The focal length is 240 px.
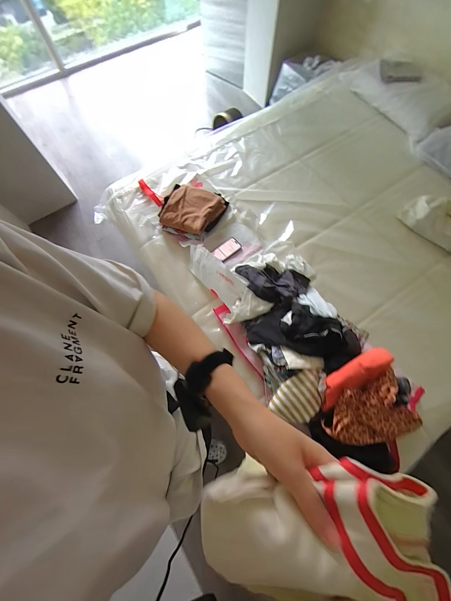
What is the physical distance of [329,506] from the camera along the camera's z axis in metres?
0.21

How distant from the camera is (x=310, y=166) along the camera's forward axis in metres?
1.37

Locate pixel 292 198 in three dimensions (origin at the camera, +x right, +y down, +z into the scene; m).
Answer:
(0.348, -0.535, 1.249)

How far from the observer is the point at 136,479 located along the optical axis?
0.28 meters

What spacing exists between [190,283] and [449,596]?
98.9 cm

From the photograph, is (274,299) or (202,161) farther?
(202,161)

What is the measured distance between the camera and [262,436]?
24.0 centimetres

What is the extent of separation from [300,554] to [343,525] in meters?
0.04

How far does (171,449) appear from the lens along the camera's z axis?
35.6 centimetres

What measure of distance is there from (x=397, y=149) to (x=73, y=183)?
232.8 cm

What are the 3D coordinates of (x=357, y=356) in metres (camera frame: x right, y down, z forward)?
(0.427, 0.182, 0.774)

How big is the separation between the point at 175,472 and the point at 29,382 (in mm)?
314

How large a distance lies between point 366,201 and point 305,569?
145.6 centimetres

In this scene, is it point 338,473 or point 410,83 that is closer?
point 338,473

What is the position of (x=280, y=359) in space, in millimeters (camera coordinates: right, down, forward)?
(187, 203, 816)

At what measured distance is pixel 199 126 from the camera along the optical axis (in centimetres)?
211.7

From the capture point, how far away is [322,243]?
45.15 inches

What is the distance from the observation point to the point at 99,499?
0.21 meters

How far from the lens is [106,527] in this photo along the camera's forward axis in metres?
0.22

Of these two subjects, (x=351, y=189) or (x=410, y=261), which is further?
(x=351, y=189)

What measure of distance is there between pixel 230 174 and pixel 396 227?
886 millimetres

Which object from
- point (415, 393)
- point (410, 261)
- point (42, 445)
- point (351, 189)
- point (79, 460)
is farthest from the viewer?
point (351, 189)

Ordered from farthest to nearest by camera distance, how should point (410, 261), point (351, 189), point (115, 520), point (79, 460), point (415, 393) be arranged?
point (351, 189), point (410, 261), point (415, 393), point (115, 520), point (79, 460)
